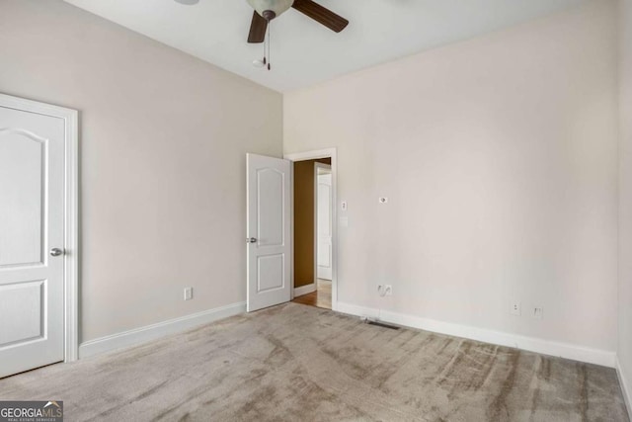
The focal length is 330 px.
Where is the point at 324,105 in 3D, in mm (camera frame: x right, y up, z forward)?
(116, 1464, 4535)

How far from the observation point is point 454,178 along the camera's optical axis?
11.4 feet

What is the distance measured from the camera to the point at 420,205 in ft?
12.2

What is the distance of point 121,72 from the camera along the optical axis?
10.6ft

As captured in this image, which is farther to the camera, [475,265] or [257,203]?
[257,203]

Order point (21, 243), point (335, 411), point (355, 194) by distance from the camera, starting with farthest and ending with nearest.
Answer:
1. point (355, 194)
2. point (21, 243)
3. point (335, 411)

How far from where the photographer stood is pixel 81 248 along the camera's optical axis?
2936 millimetres

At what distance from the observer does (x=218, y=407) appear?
2.18 metres

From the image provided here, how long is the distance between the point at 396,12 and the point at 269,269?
335 centimetres

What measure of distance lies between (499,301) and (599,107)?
1.93m

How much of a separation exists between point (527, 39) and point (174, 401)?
4264 millimetres

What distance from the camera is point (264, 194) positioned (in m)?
4.48

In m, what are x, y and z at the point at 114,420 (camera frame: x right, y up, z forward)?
(-1.27, -1.31, 2.05)

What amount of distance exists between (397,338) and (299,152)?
9.20 feet

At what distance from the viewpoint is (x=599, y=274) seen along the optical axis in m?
2.76

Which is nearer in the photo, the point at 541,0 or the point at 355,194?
the point at 541,0

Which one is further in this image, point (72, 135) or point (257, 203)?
point (257, 203)

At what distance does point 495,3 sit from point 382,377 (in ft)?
10.8

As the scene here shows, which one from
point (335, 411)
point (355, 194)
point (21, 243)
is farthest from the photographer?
point (355, 194)

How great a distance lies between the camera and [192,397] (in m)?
2.30

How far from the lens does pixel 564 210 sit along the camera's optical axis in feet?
9.53

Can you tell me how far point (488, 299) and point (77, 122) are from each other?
13.9ft

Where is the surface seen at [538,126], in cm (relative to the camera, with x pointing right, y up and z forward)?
(206, 78, 303)
